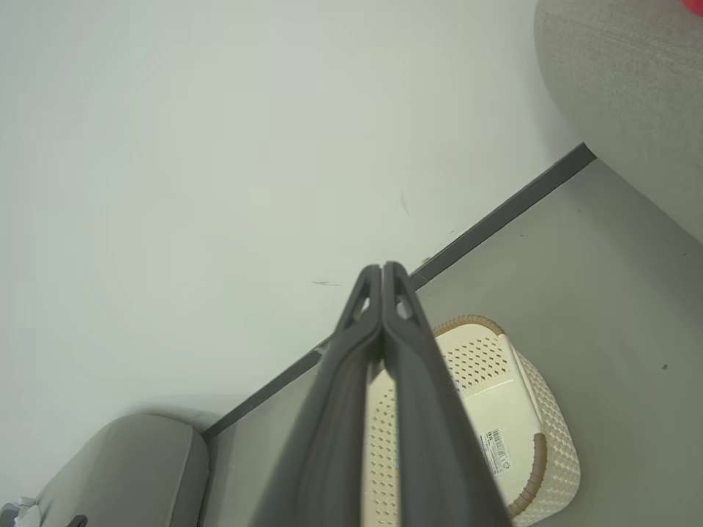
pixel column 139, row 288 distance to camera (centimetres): 78
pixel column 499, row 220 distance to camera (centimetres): 68
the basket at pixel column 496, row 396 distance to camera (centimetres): 52
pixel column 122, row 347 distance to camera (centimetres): 91
